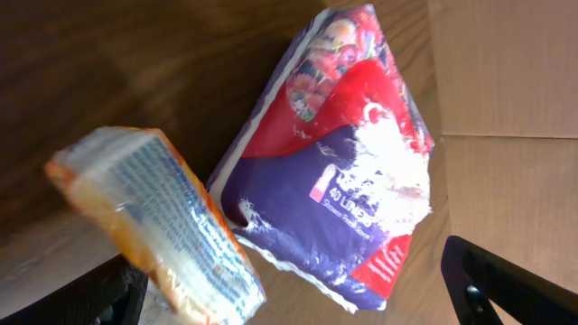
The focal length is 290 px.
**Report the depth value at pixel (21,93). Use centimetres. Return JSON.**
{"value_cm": 10}

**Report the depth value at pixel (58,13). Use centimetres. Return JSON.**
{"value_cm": 10}

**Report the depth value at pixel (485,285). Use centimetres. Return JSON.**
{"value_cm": 8}

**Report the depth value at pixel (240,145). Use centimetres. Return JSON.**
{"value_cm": 11}

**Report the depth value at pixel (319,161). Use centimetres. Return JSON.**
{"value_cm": 12}

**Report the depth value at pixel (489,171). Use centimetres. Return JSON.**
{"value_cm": 36}

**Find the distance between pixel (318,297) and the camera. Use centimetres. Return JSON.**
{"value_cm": 22}

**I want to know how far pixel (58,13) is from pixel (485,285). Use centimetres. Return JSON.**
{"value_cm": 16}

